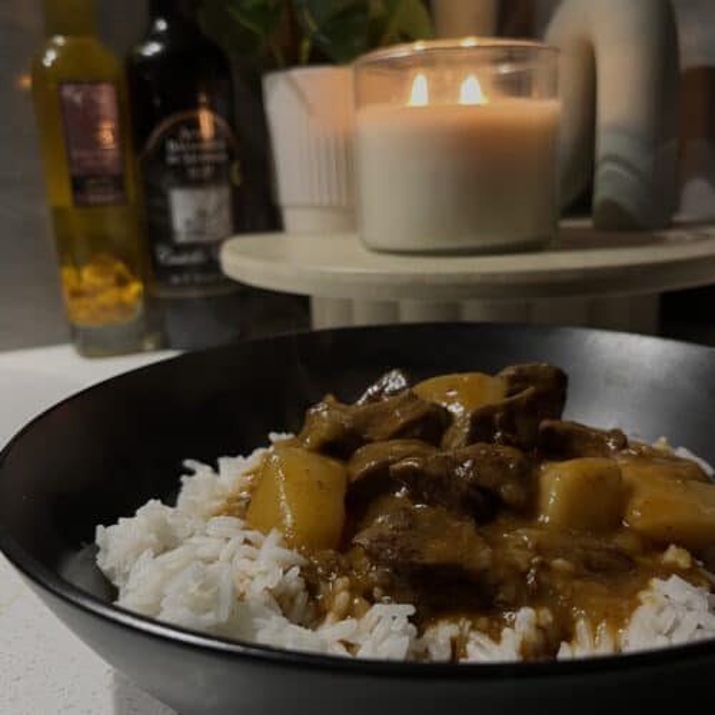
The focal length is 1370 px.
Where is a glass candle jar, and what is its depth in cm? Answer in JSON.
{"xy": [458, 145], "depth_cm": 59.4}
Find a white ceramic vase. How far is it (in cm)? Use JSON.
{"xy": [312, 146], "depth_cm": 70.6}
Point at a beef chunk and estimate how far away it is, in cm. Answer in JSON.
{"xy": [372, 423], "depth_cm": 46.9}
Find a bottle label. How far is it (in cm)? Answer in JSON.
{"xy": [189, 196], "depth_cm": 69.1}
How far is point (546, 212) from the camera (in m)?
0.61
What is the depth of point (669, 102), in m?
0.65
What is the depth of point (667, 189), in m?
0.66
